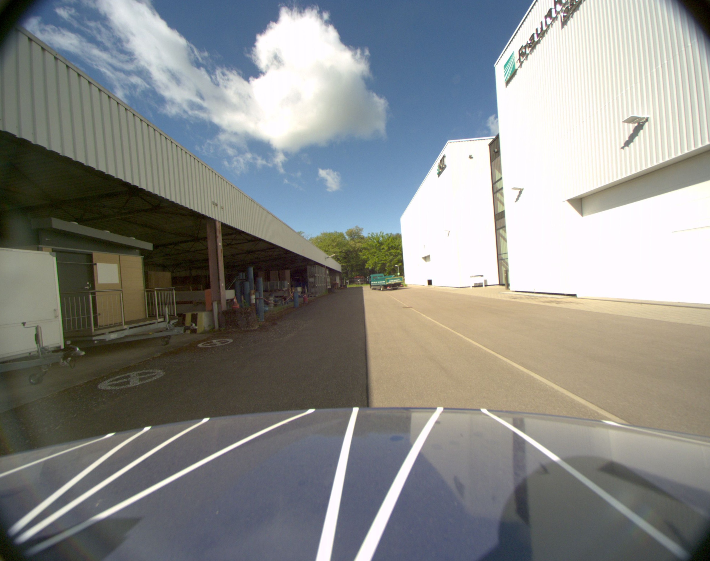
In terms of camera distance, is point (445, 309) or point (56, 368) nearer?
point (56, 368)

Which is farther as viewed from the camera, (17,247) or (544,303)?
(544,303)

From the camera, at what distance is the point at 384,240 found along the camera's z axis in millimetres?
71165

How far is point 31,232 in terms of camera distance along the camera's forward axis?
17.7 ft

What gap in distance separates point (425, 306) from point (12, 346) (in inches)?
563

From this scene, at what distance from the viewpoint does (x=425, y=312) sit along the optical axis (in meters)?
12.0

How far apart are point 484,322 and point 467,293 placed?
452 inches

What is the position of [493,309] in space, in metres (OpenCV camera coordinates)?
(6.04, 1.15, 10.99)

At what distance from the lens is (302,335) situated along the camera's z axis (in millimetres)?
8024

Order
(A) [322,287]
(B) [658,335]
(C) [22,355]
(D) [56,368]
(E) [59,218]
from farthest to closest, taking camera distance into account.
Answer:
(A) [322,287] > (E) [59,218] > (B) [658,335] > (C) [22,355] > (D) [56,368]

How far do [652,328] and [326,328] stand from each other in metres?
8.77

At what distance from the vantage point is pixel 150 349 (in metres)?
7.02

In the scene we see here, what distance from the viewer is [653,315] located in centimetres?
712

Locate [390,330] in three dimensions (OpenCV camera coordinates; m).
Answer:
(1.13, 1.56, 8.23)

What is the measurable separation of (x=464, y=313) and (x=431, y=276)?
87.9ft

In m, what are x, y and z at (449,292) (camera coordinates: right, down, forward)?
(8.27, 0.78, 22.19)

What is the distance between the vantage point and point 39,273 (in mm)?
4742

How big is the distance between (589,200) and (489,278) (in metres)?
14.1

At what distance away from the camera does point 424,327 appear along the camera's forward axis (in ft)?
28.3

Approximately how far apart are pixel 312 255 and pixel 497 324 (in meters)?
19.6

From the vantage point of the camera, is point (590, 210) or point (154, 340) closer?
point (154, 340)

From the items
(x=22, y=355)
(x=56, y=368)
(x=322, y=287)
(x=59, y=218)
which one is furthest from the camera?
(x=322, y=287)

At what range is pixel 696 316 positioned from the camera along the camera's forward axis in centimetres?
671
